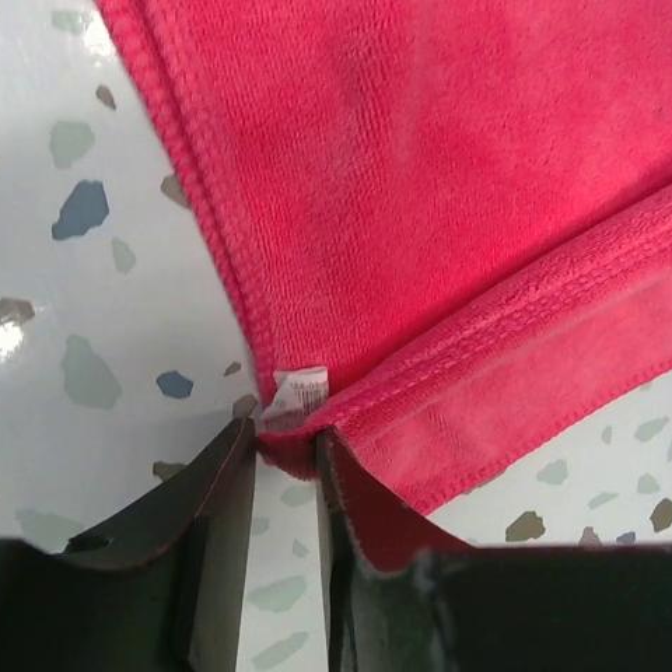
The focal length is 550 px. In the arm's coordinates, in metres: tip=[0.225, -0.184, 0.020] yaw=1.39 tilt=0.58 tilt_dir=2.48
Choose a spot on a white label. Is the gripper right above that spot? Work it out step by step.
White label: pixel (301, 391)
Spot straight below the gripper: (274, 415)
Error right in the picture ≈ 0.006 m
Error up in the picture ≈ 0.009 m
Picture right, in the arm's axes = (cos(yaw), sin(yaw)) = (cos(1.39), sin(1.39)) = (0.180, 0.984)
Picture up, in the arm's axes = (-sin(yaw), cos(yaw)) = (-0.984, 0.180)
Move = error right · picture right + error up · picture up = 0.006 · (0.180, 0.984) + 0.009 · (-0.984, 0.180) = (-0.008, 0.008) m
Target = tip + move = (0.225, -0.184) + (-0.008, 0.008) = (0.217, -0.176) m
Distance to move = √((-0.008)² + 0.008²) = 0.011 m
Lined up (within 0.02 m)? 0.011 < 0.02, so yes
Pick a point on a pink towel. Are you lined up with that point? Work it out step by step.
Pink towel: pixel (473, 206)
Spot straight below the gripper: (274, 415)
Error right in the picture ≈ 0.055 m
Error up in the picture ≈ 0.058 m
Picture right, in the arm's axes = (cos(yaw), sin(yaw)) = (cos(1.39), sin(1.39)) = (0.180, 0.984)
Picture up, in the arm's axes = (-sin(yaw), cos(yaw)) = (-0.984, 0.180)
Move = error right · picture right + error up · picture up = 0.055 · (0.180, 0.984) + 0.058 · (-0.984, 0.180) = (-0.047, 0.065) m
Target = tip + move = (0.225, -0.184) + (-0.047, 0.065) = (0.178, -0.119) m
Distance to move = √((-0.047)² + 0.065²) = 0.080 m
Lined up (within 0.02 m)? 0.080 ≥ 0.02, so no
